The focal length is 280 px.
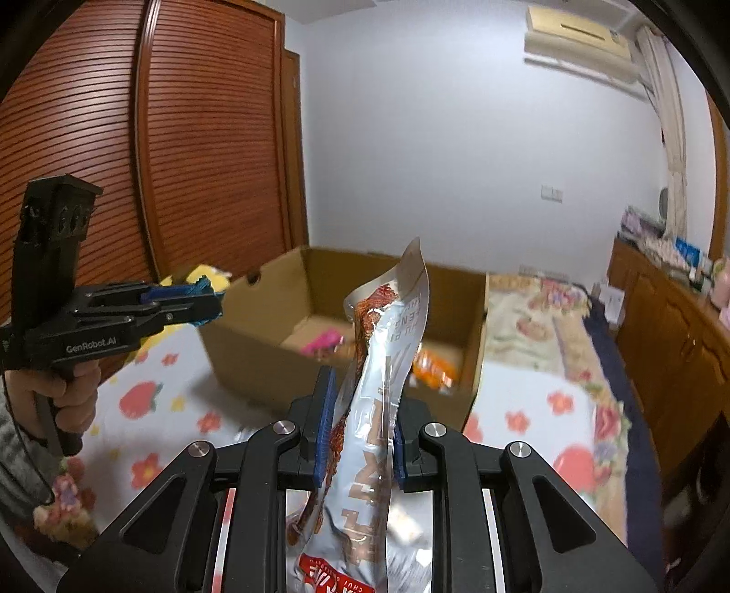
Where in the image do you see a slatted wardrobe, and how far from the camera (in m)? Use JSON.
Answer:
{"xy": [183, 136], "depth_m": 0.681}

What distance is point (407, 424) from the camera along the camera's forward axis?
86 millimetres

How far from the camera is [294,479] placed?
2.65 inches

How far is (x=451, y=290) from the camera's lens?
383 mm

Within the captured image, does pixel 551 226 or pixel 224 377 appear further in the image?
pixel 551 226

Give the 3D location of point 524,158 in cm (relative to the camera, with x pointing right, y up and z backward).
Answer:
(112.8, 97.1, -147.7)

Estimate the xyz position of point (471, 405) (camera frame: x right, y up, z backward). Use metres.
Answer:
(0.080, -0.073, -0.177)

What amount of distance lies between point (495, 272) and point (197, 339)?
2037 mm

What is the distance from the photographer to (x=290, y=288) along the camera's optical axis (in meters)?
0.445

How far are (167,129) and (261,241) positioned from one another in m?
0.660

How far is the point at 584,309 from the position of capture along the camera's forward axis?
0.946m

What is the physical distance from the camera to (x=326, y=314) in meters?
0.499

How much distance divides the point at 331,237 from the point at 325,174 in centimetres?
56.4

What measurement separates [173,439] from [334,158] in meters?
2.221

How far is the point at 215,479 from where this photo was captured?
6.2 cm

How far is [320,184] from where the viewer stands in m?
2.204

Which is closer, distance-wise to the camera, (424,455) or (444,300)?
(424,455)

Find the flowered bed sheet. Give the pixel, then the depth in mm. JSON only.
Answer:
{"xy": [151, 402], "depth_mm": 300}

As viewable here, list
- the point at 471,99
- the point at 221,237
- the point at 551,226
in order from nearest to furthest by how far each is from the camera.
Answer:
1. the point at 221,237
2. the point at 471,99
3. the point at 551,226
